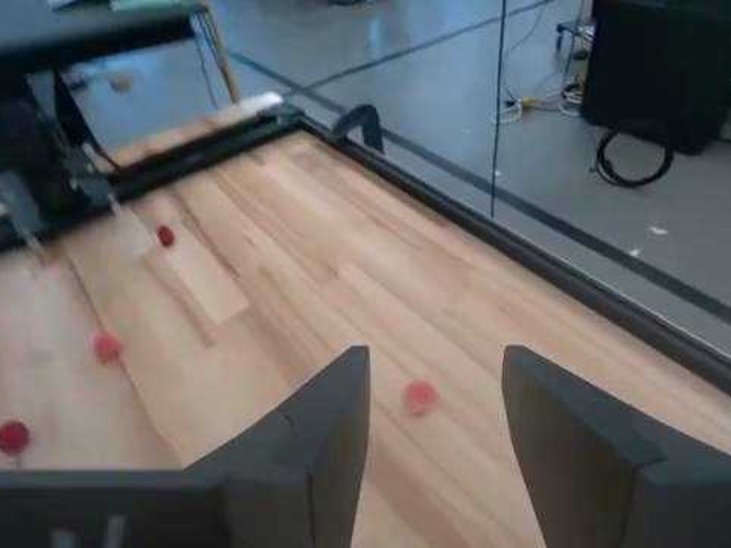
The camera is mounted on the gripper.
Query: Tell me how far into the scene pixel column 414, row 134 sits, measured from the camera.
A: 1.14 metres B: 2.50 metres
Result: B
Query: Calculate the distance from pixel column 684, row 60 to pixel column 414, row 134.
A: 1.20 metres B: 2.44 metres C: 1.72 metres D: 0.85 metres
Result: A
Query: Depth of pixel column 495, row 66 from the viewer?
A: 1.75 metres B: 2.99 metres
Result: B
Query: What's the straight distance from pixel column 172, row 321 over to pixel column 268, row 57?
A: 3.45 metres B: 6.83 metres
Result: A
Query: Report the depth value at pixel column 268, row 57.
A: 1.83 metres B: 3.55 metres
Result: B
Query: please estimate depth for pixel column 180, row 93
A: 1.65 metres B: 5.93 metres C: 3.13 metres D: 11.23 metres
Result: C
